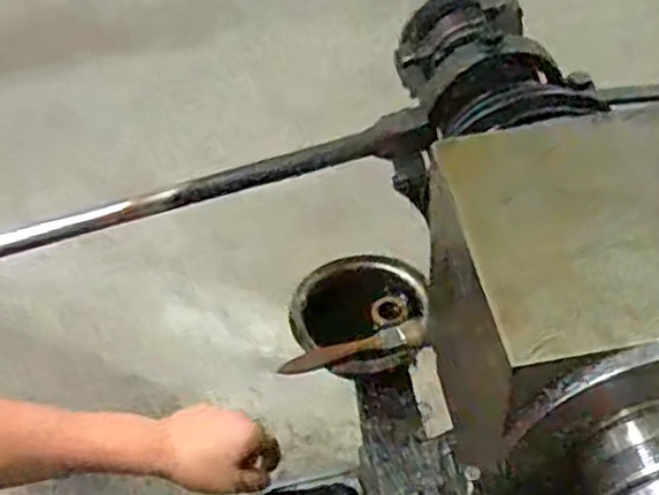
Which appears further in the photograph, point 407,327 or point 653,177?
point 407,327

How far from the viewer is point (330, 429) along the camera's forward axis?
1.45 m

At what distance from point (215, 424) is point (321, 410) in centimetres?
99.1

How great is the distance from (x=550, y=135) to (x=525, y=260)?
99 mm

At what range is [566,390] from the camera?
0.36 metres

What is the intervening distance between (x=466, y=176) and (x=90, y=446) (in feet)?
1.02

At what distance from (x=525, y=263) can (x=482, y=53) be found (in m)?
0.22

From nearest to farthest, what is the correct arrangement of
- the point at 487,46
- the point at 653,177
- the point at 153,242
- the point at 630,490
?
the point at 630,490 → the point at 653,177 → the point at 487,46 → the point at 153,242

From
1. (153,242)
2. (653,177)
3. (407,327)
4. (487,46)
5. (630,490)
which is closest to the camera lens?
(630,490)

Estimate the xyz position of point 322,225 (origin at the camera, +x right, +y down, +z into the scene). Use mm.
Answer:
(-15, -48, 1796)

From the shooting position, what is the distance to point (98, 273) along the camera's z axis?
5.567ft

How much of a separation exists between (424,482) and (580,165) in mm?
312

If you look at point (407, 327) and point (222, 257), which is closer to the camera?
point (407, 327)

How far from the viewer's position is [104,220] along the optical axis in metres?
0.61

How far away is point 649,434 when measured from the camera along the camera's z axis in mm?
361

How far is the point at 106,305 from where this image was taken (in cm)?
168.4

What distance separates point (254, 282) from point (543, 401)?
1502 millimetres

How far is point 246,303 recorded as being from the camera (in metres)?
1.71

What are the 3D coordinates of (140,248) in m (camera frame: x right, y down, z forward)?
(-0.417, 0.005, 1.715)

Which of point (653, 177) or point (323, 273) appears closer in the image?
point (653, 177)

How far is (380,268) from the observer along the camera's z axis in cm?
74.1

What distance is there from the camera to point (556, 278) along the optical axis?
39.4 centimetres

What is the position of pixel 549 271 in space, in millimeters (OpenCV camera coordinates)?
(116, 13, 398)
